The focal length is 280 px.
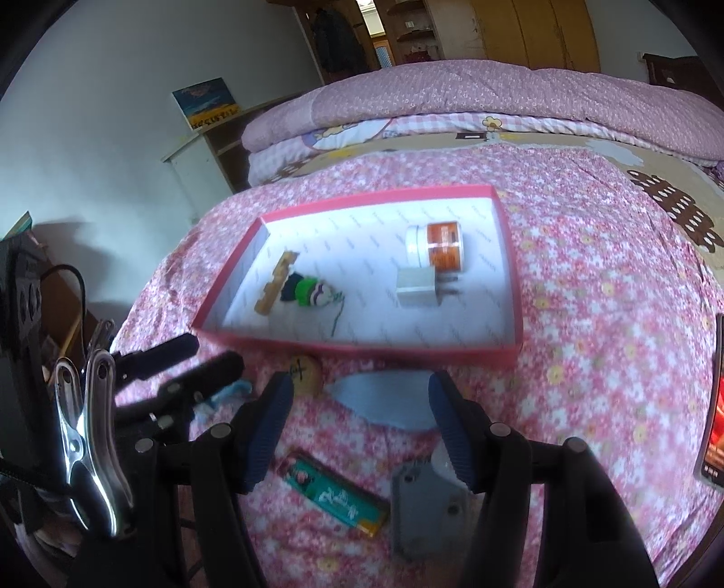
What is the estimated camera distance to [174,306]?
0.33m

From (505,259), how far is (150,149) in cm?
176.0

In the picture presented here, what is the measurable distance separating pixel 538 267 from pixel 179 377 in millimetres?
260

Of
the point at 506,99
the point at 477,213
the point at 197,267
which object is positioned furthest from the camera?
the point at 506,99

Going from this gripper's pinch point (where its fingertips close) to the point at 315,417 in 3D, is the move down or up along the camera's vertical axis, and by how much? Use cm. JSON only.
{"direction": "down", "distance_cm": 4.3}

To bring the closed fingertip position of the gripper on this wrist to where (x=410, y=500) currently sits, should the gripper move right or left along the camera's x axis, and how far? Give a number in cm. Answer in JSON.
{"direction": "right", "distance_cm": 2.6}

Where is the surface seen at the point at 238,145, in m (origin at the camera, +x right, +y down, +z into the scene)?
(-0.678, -0.869, 1.242)

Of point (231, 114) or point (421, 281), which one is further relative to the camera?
point (231, 114)

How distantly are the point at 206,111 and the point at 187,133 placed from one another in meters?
0.22

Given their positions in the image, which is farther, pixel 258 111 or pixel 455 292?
pixel 258 111

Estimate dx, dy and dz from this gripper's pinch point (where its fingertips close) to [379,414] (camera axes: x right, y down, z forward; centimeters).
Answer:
(0.9, 3.2, 3.3)

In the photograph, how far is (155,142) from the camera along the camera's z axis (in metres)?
1.06

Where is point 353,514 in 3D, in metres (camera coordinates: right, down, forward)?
(-0.005, 0.124, 0.129)

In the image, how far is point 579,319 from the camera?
16.1 centimetres

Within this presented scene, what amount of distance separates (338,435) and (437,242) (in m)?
0.15

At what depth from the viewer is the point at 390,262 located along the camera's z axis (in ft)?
0.82

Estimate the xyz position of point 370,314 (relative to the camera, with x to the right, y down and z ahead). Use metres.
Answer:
(0.006, 0.008, 0.222)

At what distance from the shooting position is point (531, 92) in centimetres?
43.9

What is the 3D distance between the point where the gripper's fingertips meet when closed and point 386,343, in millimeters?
76

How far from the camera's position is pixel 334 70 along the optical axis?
7.695ft

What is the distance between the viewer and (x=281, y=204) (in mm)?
446

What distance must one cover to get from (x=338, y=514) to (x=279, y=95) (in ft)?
9.26

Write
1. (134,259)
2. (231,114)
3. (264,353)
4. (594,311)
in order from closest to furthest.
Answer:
(594,311), (264,353), (134,259), (231,114)

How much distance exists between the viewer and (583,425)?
12.0 cm

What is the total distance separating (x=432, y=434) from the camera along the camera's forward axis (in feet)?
0.51

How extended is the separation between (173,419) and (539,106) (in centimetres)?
81.2

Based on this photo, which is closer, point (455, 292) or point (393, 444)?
point (393, 444)
